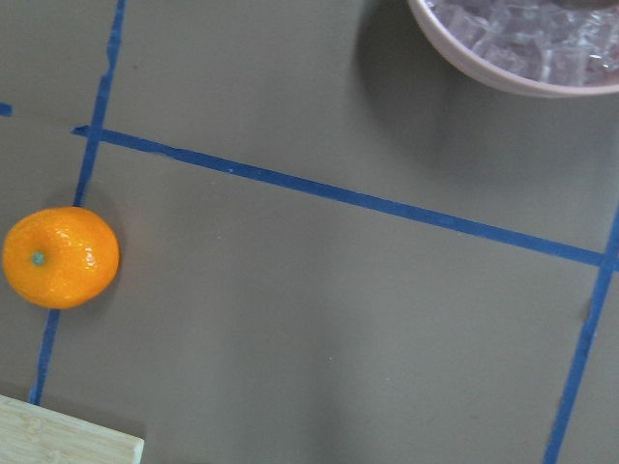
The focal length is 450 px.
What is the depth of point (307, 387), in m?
0.348
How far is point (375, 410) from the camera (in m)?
0.345
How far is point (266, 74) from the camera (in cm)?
33.9
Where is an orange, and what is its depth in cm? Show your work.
Location: (61, 253)
Edge pixels: (60, 208), (60, 308)
Apparent size = 308 − 208 = 100 px
Real size ≈ 7.1 cm
Distance = focal length × real size ÷ apparent size = 450 × 7.1 ÷ 100 = 31.9 cm
